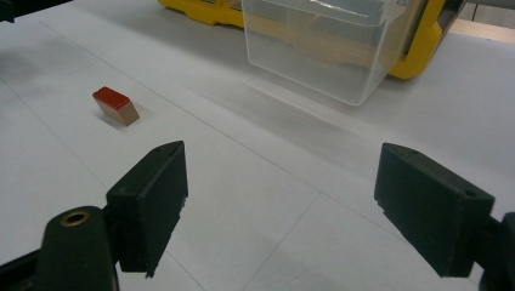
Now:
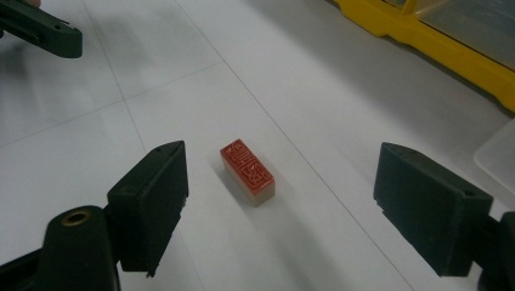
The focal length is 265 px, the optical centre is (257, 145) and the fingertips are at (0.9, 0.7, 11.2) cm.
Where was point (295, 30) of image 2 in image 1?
[155, 33]
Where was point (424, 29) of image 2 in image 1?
[233, 12]
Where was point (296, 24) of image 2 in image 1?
[156, 29]
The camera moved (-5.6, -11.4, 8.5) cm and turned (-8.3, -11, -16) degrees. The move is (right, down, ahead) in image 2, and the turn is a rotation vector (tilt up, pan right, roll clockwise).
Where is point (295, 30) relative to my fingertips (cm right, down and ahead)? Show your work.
Match in image 1: (155, 33)
Lens distortion: small
Without the rotation = (155, 33) rotated by (8.3, 11, 16) degrees = (244, -27)
Parallax in y = -27 − 30 = -57 px
Pixels from centre = -27 − 145 = -172 px
Depth = (focal length × move down − pixels from centre × move ahead) ÷ parallax = (265 × (-11.4) − (-172) × 8.5) ÷ (-57) = (-3021 − (-1462)) ÷ (-57) = -1559 ÷ (-57) = 27.4 cm
Right of the camera = (x − centre x) × depth ÷ focal length = (295 − 257) × 27.4 ÷ 265 = 3.9 cm
Down from the camera = (y − centre y) × depth ÷ focal length = (30 − 145) × 27.4 ÷ 265 = -11.9 cm
From the fingertips = (right, down, depth) − fingertips = (3.9, -11.9, 27.4) − (0.9, 0.7, 11.2) = (3.0, -12.6, 16.2) cm
Between the fingers? no
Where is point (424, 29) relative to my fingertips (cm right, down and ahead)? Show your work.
Match in image 1: (233, 12)
Lens distortion: small
Without the rotation = (233, 12) rotated by (8.3, 11, 16) degrees = (331, -37)
Parallax in x = 331 − 424 = -93 px
Pixels from centre = 331 − 257 = 74 px
Depth = (focal length × move right − pixels from centre × move ahead) ÷ parallax = (265 × (-5.6) − 74 × 8.5) ÷ (-93) = (-1484 − 629) ÷ (-93) = -2113 ÷ (-93) = 22.7 cm
Right of the camera ≈ 14.5 cm
Down from the camera ≈ -10.0 cm
From the fingertips = (right, down, depth) − fingertips = (14.5, -10.0, 22.7) − (0.9, 0.7, 11.2) = (13.6, -10.7, 11.5) cm
Between the fingers? no
